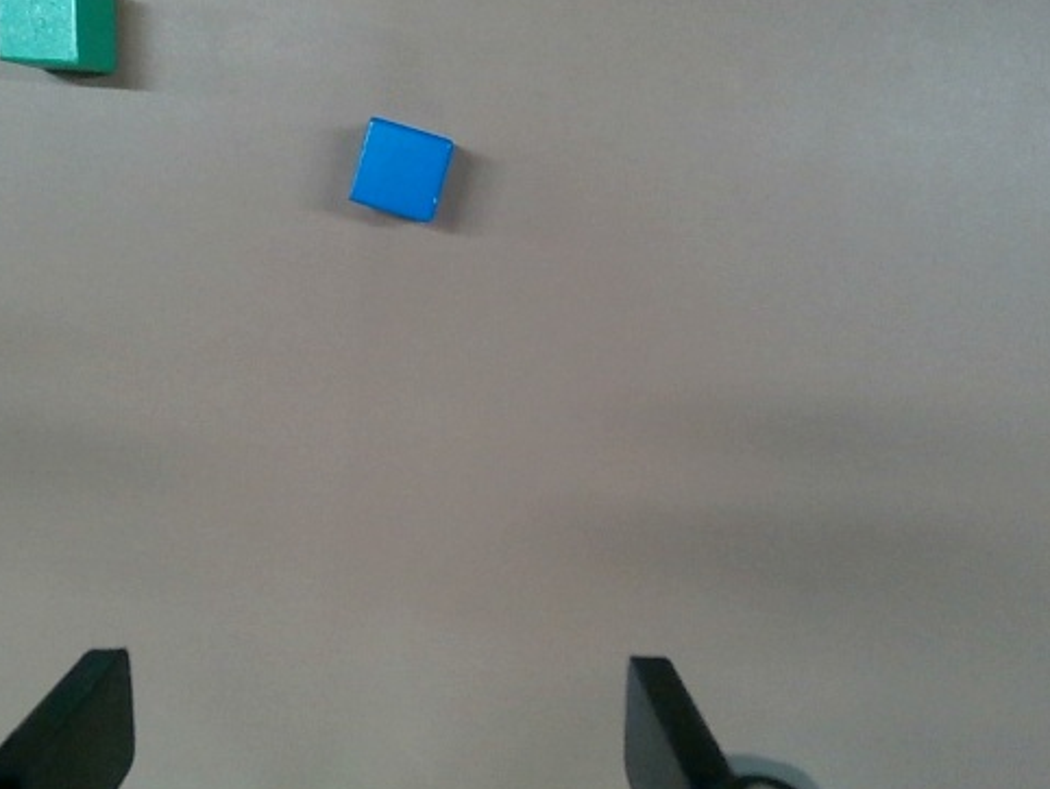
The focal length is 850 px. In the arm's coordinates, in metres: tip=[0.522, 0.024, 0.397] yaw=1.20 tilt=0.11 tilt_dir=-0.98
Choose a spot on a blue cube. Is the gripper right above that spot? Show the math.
Blue cube: pixel (401, 168)
Where the gripper would land: (458, 337)
Error right in the picture ≈ -0.030 m
Error up in the picture ≈ 0.107 m
Picture right, in the arm's axes = (cos(yaw), sin(yaw)) = (cos(1.20), sin(1.20)) = (0.362, 0.932)
Picture up, in the arm's axes = (-sin(yaw), cos(yaw)) = (-0.932, 0.362)
Move = error right × picture right + error up × picture up = -0.030 × (0.362, 0.932) + 0.107 × (-0.932, 0.362) = (-0.111, 0.011) m
Goal = tip + move = (0.522, 0.024) + (-0.111, 0.011) = (0.411, 0.035) m
Length of the move = √((-0.111)² + 0.011²) = 0.112 m
Lined up (within 0.02 m)? 0.112 ≥ 0.02, so no
